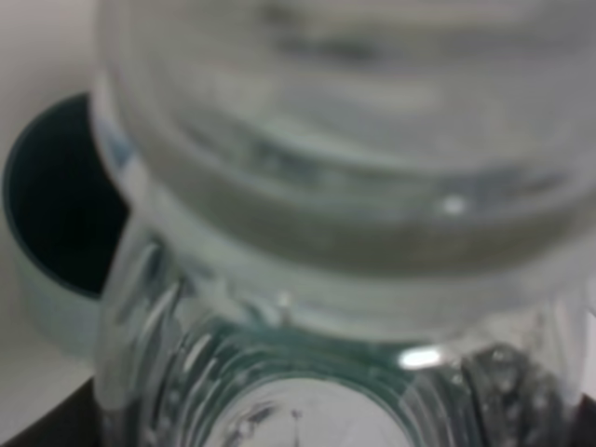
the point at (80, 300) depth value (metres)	0.149
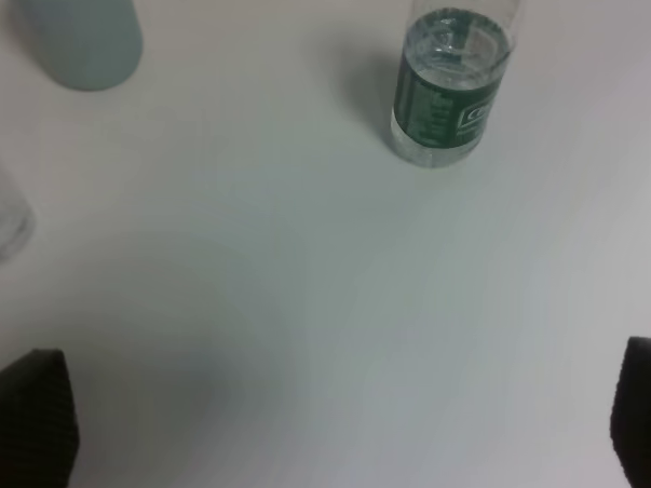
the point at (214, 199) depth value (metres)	0.396
